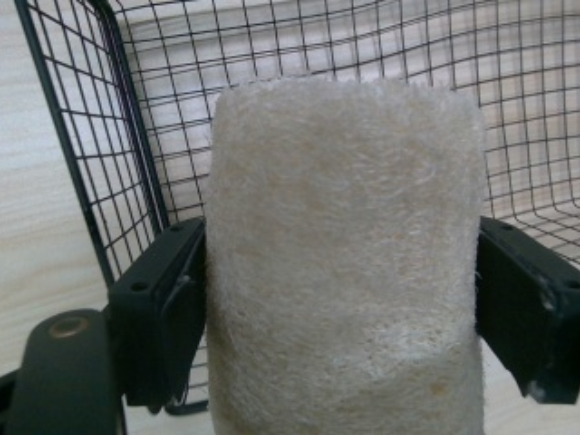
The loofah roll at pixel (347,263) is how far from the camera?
Close to 7 cm.
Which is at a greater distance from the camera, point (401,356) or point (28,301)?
Point (28,301), by depth.
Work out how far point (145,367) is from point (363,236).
About 4 cm.
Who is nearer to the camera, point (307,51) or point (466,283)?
Point (466,283), it seems.
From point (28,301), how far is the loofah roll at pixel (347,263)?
About 18 cm.
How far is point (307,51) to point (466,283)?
I'd say 15 cm.
